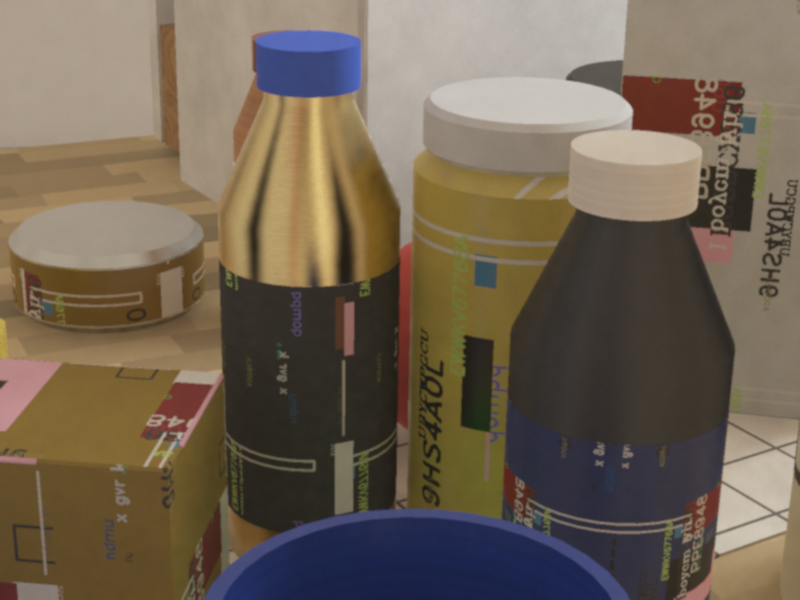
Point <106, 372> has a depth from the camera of 42 cm.
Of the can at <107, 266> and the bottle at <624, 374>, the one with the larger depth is the can.
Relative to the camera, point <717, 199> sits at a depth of 55 cm.
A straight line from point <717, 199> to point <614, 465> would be 22 cm long.
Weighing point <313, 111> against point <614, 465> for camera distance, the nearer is point <614, 465>.
